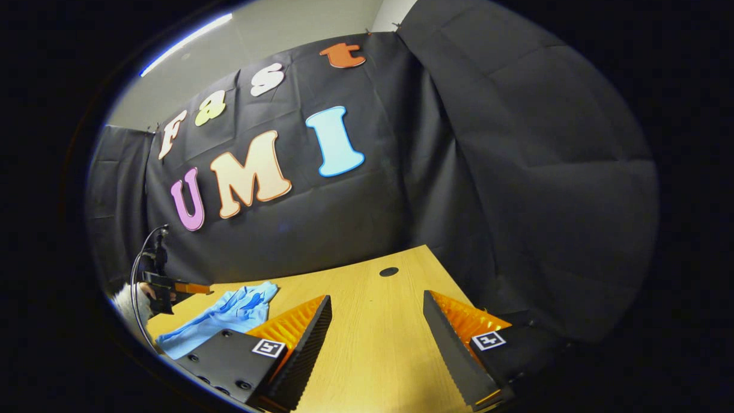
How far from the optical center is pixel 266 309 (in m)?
0.420

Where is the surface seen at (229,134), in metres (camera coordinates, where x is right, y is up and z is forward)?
(-0.647, 0.389, 0.672)

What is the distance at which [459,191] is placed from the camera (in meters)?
0.645

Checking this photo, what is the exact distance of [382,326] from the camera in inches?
10.92

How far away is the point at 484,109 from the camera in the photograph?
478mm

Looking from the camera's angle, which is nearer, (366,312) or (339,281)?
(366,312)

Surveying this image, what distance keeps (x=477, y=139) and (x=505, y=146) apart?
0.111m

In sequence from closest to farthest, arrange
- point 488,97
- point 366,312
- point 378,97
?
point 366,312 → point 488,97 → point 378,97

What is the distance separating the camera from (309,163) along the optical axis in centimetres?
68.3

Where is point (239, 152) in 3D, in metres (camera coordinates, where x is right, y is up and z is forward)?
(-0.560, 0.274, 0.677)

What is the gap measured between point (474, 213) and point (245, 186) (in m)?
0.910

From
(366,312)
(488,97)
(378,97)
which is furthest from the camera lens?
(378,97)

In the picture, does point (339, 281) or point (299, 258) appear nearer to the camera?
point (339, 281)

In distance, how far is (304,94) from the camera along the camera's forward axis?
2.268 feet

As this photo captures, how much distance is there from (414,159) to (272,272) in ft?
2.528

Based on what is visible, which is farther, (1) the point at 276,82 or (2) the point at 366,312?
(1) the point at 276,82

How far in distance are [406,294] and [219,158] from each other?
3.079 ft

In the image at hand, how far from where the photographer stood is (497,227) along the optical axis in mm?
574

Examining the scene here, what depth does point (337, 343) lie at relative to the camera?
251mm

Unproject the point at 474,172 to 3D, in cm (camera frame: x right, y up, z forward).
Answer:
(38.0, 14.3, 60.1)

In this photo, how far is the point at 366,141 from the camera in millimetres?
668

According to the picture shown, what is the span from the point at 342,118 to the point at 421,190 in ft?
1.442

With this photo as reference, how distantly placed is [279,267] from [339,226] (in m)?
0.333
